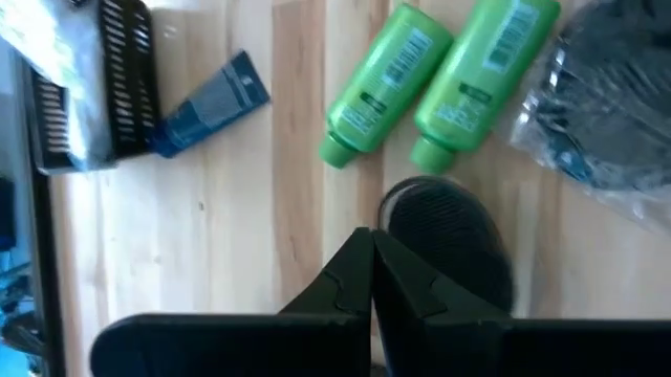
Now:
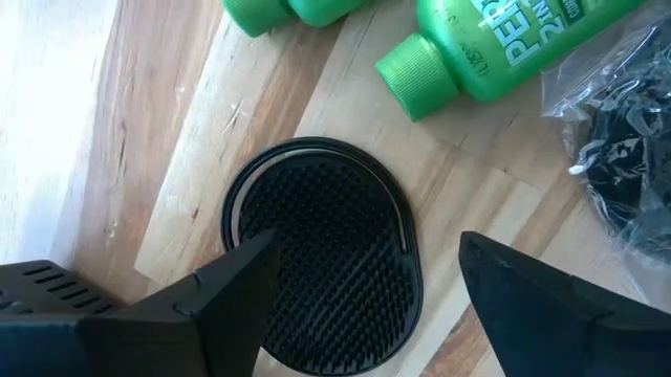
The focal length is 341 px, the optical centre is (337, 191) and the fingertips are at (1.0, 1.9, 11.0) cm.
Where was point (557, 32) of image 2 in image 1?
[482, 109]
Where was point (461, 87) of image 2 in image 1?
[454, 150]
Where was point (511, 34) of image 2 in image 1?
[461, 120]
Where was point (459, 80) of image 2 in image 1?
[451, 148]
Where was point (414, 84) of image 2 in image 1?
[430, 160]
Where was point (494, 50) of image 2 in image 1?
[458, 130]
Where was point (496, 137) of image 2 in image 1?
[493, 165]
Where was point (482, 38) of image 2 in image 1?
[450, 127]
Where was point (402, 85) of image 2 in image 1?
[424, 163]
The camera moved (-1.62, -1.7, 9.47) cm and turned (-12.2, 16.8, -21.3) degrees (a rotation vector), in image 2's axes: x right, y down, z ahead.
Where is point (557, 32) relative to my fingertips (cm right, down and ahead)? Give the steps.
Match in image 1: (482, 109)
Lens distortion: small
Without the rotation = (482, 109) rotated by (12.2, -16.8, 21.3) degrees = (413, 80)
Disparity in x = 413 - 557 = -144 px
Pixels from centre = 413 - 337 = 76 px
Depth = (focal length × move right - pixels from centre × move ahead) / disparity = (341 × (-1.62) - 76 × 9.47) / (-144) = (-552.42 - 719.72) / (-144) = -1272.14 / (-144) = 8.8 cm
Right of the camera = (x - centre x) × depth / focal length = (557 - 337) × 8.8 / 341 = 5.7 cm
Down from the camera = (y - centre y) × depth / focal length = (32 - 191) × 8.8 / 341 = -4.1 cm
From the fingertips = (right, down, depth) - fingertips = (5.7, -4.1, 8.8) - (1.0, 1.9, 11.0) = (4.7, -6.0, -2.2) cm
Between the fingers? no
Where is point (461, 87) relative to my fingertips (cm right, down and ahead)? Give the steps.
Match in image 1: (454, 150)
Lens distortion: small
Without the rotation = (454, 150) rotated by (12.2, -16.8, 21.3) degrees = (374, 106)
Disparity in x = 374 - 461 = -87 px
Pixels from centre = 374 - 337 = 37 px
Depth = (focal length × move right - pixels from centre × move ahead) / disparity = (341 × (-1.62) - 37 × 9.47) / (-87) = (-552.42 - 350.39) / (-87) = -902.81 / (-87) = 10.4 cm
Right of the camera = (x - centre x) × depth / focal length = (461 - 337) × 10.4 / 341 = 3.8 cm
Down from the camera = (y - centre y) × depth / focal length = (87 - 191) × 10.4 / 341 = -3.2 cm
From the fingertips = (right, down, depth) - fingertips = (3.8, -3.2, 10.4) - (1.0, 1.9, 11.0) = (2.8, -5.1, -0.6) cm
Between the fingers? no
